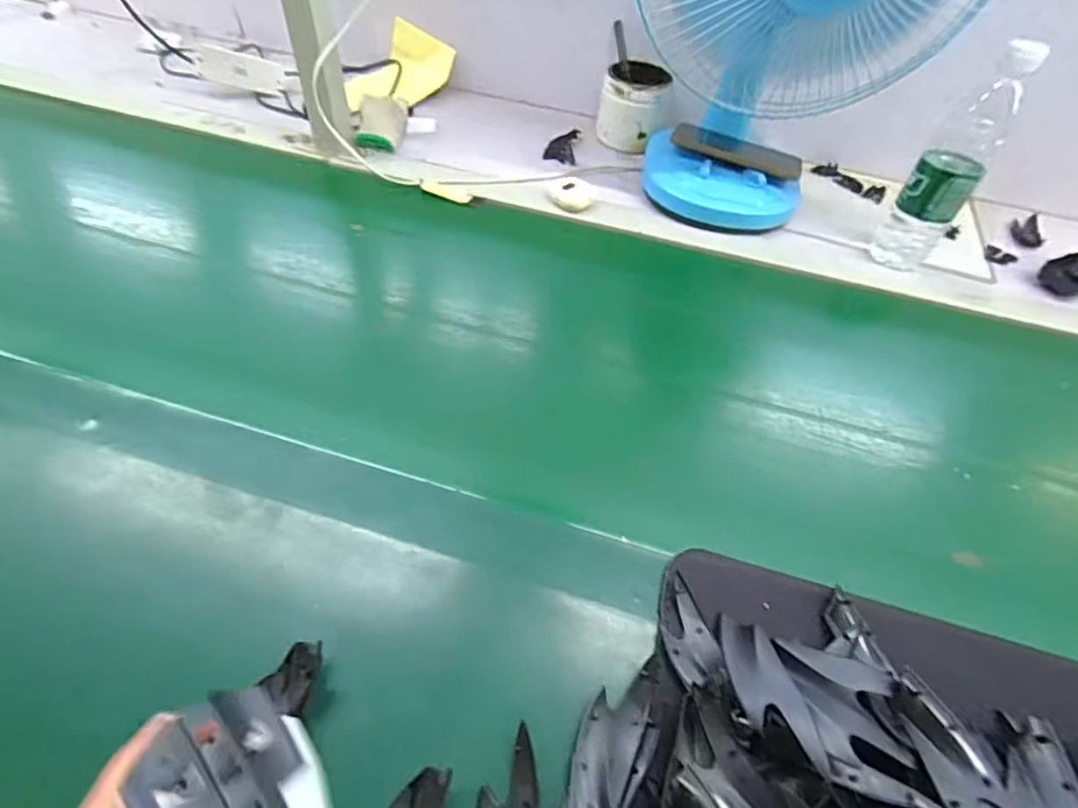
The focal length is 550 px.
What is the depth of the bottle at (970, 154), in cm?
57.8
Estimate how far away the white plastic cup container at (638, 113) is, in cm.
77.1
